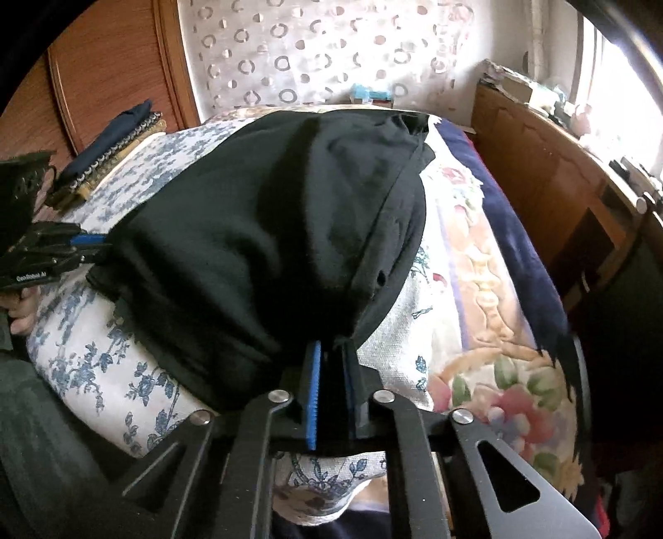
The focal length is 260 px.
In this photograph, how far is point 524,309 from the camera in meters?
0.42

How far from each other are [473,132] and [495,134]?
0.790ft

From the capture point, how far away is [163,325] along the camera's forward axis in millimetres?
132

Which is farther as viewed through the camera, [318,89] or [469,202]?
[318,89]

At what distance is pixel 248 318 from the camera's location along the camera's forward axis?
0.14m

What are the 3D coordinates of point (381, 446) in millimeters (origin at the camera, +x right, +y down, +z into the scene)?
(16, 51, 68)

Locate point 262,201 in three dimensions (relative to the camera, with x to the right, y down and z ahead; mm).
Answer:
(-49, -58, 174)

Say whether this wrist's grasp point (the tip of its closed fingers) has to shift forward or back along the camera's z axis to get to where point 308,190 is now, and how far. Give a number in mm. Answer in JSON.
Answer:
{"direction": "forward", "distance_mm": 36}

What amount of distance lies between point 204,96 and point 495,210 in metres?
2.37

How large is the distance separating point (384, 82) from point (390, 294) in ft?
6.99

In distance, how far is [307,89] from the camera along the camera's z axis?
1.64 m

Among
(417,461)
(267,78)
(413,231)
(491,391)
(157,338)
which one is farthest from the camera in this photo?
(267,78)

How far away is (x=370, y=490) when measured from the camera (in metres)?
0.25

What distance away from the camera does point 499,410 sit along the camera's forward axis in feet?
1.04

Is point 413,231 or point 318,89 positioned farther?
point 318,89

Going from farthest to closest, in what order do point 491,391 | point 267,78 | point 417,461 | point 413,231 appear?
point 267,78 > point 491,391 > point 413,231 > point 417,461

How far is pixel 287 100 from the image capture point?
172.4cm

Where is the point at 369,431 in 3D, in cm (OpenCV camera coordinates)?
(1.2, 4.6, 6.9)

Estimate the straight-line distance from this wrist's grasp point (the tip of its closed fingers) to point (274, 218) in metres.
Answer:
0.10

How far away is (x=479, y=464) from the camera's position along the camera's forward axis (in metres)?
0.05

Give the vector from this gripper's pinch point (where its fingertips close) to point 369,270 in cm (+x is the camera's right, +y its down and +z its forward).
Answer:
(2.0, -4.3, 0.9)

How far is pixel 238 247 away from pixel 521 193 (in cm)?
166.4

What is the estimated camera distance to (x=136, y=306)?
0.438ft

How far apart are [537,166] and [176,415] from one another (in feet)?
5.55

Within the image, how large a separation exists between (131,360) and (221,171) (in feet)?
0.55

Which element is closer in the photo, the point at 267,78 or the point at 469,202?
the point at 469,202

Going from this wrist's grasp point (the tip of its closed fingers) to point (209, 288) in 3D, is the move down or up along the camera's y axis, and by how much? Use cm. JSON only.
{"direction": "up", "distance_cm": 3.3}
